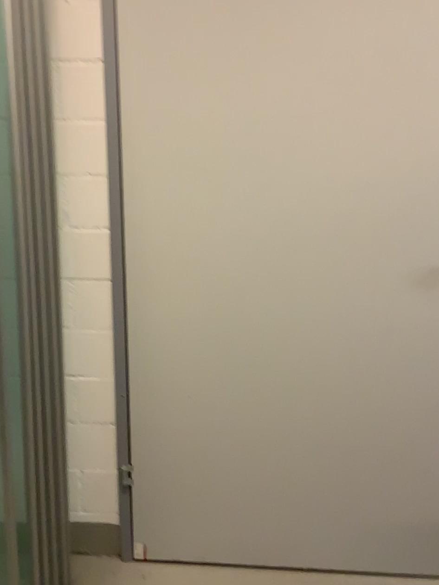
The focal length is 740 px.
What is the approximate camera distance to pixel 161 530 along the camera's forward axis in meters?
2.30

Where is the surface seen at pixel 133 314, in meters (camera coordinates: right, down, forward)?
(-0.24, 0.06, 2.07)

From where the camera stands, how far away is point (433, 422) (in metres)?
2.13

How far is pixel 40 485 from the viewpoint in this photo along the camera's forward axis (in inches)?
75.0

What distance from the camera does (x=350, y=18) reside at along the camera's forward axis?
1791 mm

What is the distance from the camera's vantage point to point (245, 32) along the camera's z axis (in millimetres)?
1814

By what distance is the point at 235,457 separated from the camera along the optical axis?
220cm

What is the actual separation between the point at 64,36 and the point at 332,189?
0.79 m

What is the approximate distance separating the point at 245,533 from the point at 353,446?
0.43 m

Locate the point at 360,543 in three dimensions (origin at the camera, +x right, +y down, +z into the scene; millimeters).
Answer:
(415, 742, 2267)

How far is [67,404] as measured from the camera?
2.19m

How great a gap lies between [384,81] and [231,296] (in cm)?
69

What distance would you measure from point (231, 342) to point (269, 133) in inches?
23.0

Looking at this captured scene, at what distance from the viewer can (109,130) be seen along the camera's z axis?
1919 mm

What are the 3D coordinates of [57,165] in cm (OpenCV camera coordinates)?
(-43, -34, 193)

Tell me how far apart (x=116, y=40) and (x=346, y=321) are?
958mm

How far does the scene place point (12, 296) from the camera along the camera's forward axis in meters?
1.70

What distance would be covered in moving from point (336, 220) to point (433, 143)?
31 centimetres
